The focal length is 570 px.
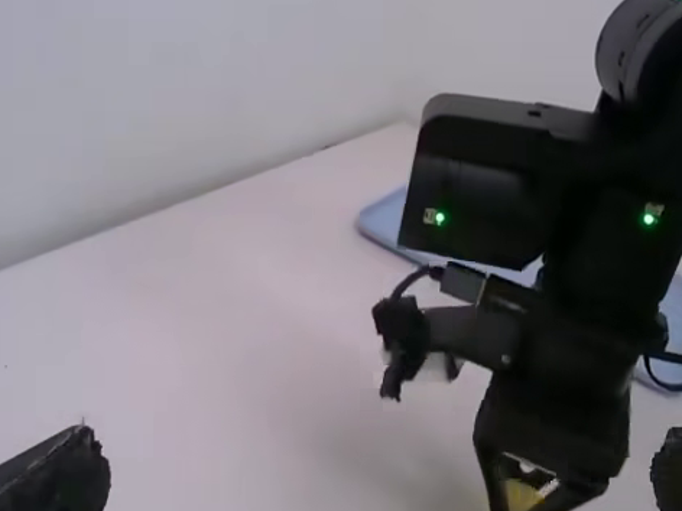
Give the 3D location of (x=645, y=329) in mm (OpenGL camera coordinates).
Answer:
(133, -33, -238)

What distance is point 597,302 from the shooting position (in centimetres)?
23.6

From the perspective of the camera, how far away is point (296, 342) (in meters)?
0.453

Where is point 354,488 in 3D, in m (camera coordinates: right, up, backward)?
(0.009, -0.146, -0.352)

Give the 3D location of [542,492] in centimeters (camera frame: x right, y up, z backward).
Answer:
(10.9, -12.9, -29.9)

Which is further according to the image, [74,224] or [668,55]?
[74,224]

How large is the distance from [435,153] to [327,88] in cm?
58.1

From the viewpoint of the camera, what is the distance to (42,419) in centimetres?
34.5

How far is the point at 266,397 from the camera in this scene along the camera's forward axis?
0.398m

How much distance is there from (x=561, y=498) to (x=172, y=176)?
47.9 cm

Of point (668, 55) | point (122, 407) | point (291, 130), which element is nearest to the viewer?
point (668, 55)

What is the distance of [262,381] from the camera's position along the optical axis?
409 millimetres

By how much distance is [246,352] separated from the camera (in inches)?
16.96

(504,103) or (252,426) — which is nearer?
(504,103)

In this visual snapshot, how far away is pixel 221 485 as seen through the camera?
33.4cm

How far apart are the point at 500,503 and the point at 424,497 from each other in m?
0.075

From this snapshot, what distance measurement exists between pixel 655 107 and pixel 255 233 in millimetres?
434

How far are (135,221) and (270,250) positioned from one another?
13.1 cm

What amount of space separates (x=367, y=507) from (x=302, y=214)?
35.8 cm

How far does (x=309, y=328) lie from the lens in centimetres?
47.3

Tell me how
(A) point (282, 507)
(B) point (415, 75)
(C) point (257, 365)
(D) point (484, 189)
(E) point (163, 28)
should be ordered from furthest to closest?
1. (B) point (415, 75)
2. (E) point (163, 28)
3. (C) point (257, 365)
4. (A) point (282, 507)
5. (D) point (484, 189)

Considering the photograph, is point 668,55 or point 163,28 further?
point 163,28

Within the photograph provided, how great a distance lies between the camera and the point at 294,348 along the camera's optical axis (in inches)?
17.61
